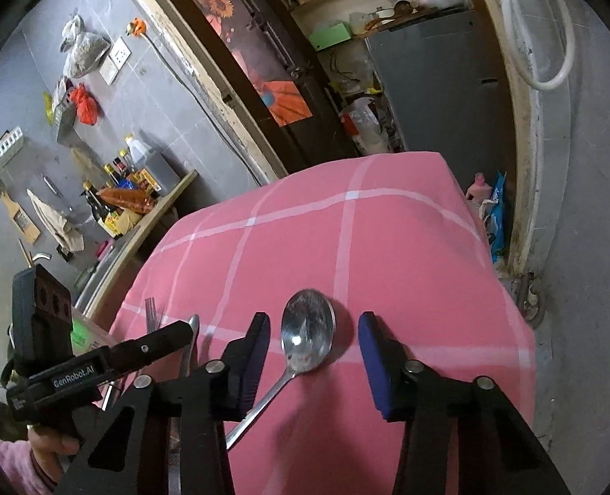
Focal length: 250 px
Judging by eye, the spot at pixel (250, 144) is six hundred thirty-one millimetres from the camera.
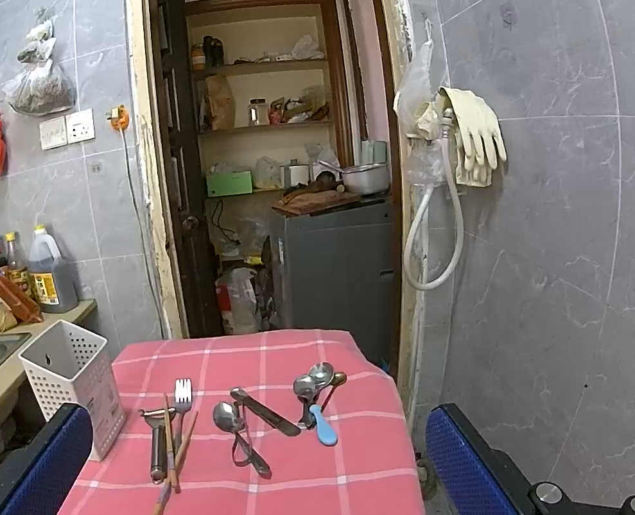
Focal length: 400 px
Judging by eye, the spot at pixel (451, 310) is one thousand one hundred forty-nine millimetres from the camera.
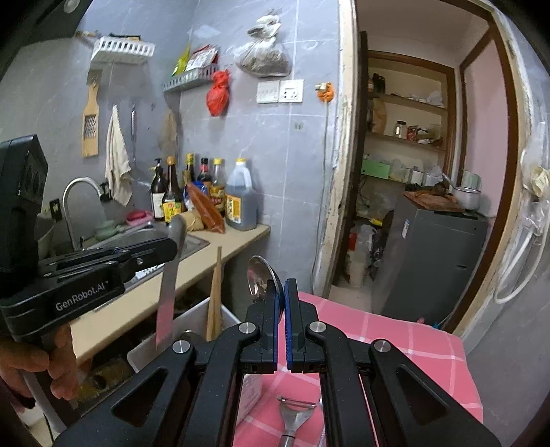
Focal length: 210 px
Judging by eye, the spot at pixel (243, 297) is one thousand seventeen millimetres from the camera.
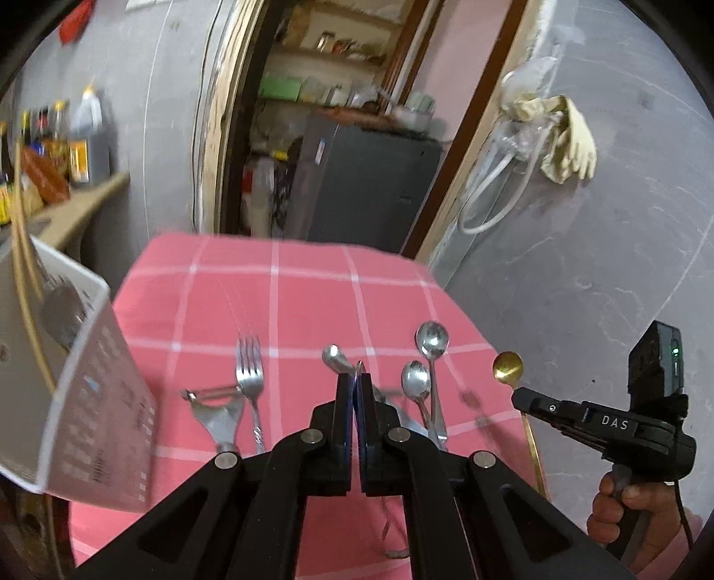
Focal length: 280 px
Judging by eye, the spot at pixel (546, 119) is four hundred twenty-six millimetres from the camera.
